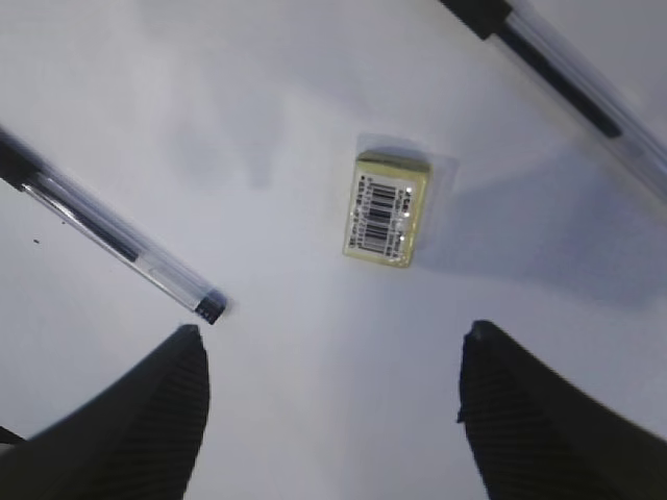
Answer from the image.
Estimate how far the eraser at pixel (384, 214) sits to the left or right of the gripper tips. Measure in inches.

Close to 0.7in to the right.

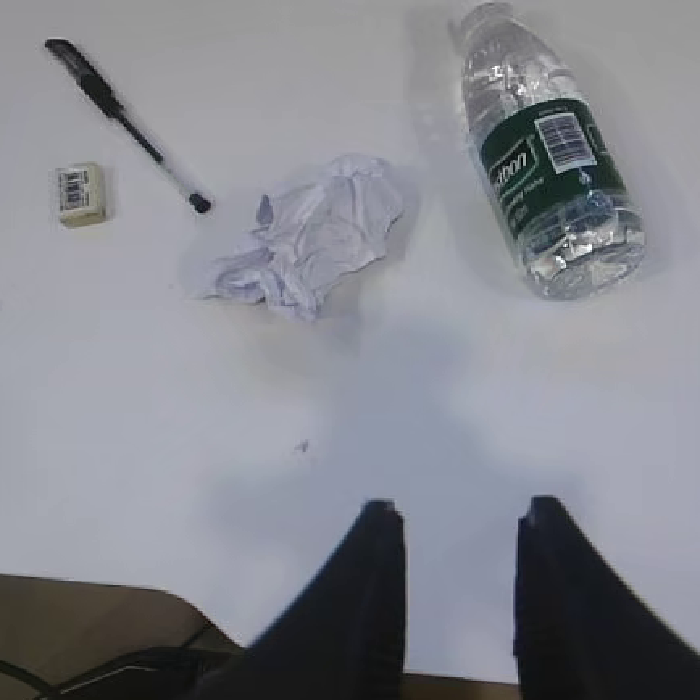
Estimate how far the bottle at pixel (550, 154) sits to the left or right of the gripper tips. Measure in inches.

Close to 2.0in to the right.

